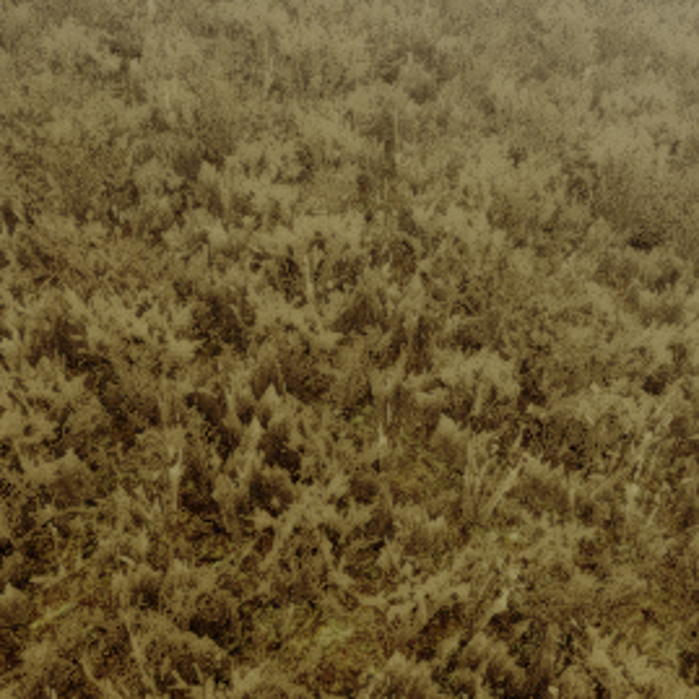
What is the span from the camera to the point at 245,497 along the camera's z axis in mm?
3728

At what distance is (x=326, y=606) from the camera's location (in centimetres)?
348

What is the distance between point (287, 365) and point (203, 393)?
451 millimetres

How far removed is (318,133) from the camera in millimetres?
5772

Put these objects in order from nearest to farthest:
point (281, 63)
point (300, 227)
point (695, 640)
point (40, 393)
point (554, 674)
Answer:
point (554, 674) < point (695, 640) < point (40, 393) < point (300, 227) < point (281, 63)

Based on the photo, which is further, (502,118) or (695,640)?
(502,118)

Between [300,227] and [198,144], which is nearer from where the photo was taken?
[300,227]

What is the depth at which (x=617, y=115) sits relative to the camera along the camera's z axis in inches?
279

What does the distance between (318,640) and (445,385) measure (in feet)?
5.41

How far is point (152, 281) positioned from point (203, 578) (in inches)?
76.6

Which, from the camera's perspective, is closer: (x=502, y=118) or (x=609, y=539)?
(x=609, y=539)

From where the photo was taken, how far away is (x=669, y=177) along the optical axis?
5.49 meters

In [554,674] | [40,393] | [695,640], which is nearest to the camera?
[554,674]

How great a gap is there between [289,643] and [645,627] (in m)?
1.59

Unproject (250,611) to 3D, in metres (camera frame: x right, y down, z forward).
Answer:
(-0.39, 1.11, 3.54)

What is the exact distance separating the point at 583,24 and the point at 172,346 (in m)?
5.77

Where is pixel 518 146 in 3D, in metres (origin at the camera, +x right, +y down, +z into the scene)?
(1.33, -1.56, 6.34)

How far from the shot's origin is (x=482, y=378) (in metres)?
4.29

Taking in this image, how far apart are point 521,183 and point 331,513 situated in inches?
113

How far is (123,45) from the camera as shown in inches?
278

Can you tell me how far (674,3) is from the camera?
28.3 ft

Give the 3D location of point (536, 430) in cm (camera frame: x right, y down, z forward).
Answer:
(98, 42, 419)

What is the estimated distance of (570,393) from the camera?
4.38 metres
